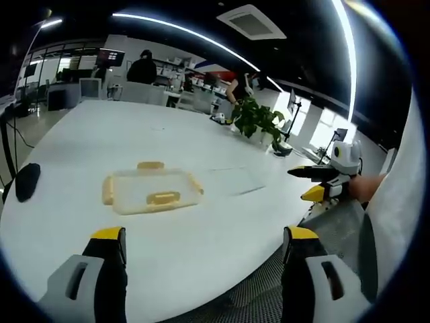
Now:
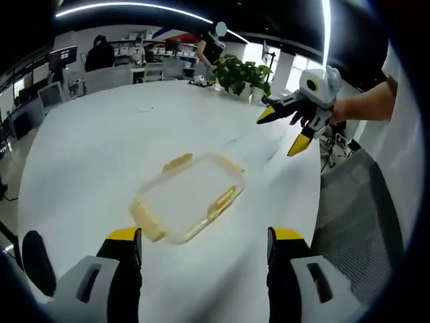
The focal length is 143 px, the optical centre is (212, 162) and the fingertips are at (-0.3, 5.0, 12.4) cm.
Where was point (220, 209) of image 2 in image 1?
[160, 206]
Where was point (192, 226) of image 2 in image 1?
[134, 208]
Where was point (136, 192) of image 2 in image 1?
[113, 174]
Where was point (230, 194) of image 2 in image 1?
[171, 197]
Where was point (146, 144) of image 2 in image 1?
[142, 150]
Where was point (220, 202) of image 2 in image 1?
[158, 197]
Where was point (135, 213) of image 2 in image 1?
[104, 183]
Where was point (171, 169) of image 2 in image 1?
[144, 168]
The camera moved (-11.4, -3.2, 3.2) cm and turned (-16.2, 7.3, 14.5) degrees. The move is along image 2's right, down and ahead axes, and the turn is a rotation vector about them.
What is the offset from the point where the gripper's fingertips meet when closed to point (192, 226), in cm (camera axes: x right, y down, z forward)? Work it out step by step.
Same point in image 1: (134, 208)
Lens distortion: too large to triangulate
Depth by eye ≈ 17.4 cm
Right of the camera ≈ -2.6 cm
Down from the camera ≈ 8.4 cm
Offset = (right, down, depth) - fingertips = (-2.6, 8.4, 17.4) - (-0.3, 5.0, 12.4) = (-2.3, 3.4, 5.0) cm
Is that point where the fingertips would close? no
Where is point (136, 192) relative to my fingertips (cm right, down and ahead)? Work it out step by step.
Same point in image 1: (113, 174)
Lens distortion: too large to triangulate
Depth by eye ≈ 19.3 cm
Right of the camera ≈ -11.5 cm
Down from the camera ≈ 4.6 cm
Offset = (right, down, depth) - fingertips = (-11.5, 4.6, 19.3) - (-0.3, 5.0, 12.4) = (-11.2, -0.4, 6.9) cm
Is that point where the fingertips would close? no
